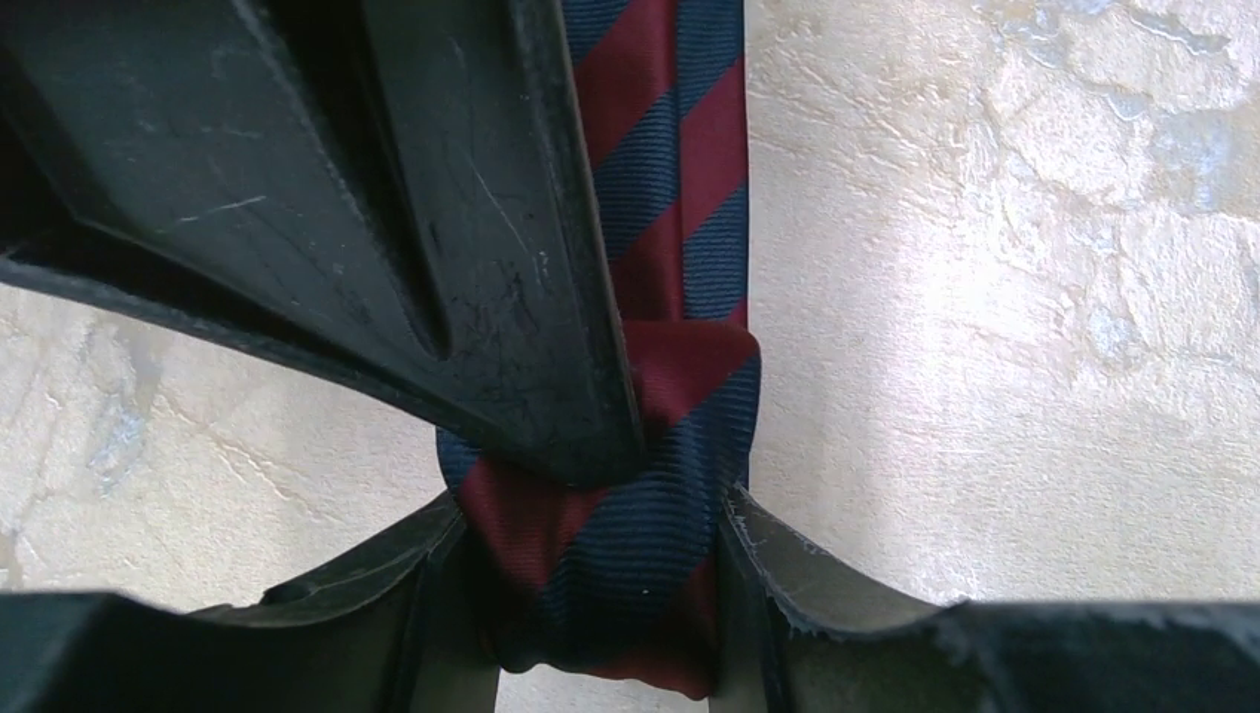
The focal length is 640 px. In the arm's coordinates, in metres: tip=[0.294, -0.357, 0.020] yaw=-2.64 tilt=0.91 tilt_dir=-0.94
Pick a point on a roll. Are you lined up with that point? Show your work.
Roll: at (609, 504)
Where the gripper would land if lowered vertically: (606, 464)
Error right in the picture ≈ 0.009 m
Error up in the picture ≈ -0.002 m
Picture right, in the arm's axes = (cos(yaw), sin(yaw)) = (cos(-2.64), sin(-2.64)) = (-0.877, -0.481)
Picture up, in the arm's axes = (-sin(yaw), cos(yaw)) = (0.481, -0.877)
Move = error right × picture right + error up × picture up = 0.009 × (-0.877, -0.481) + (-0.002) × (0.481, -0.877) = (-0.009, -0.003) m
Target = tip + move = (0.294, -0.357) + (-0.009, -0.003) = (0.285, -0.360) m
Length of the move = √((-0.009)² + (-0.003)²) = 0.009 m
Lined up (within 0.02 m)? 0.009 < 0.02, so yes
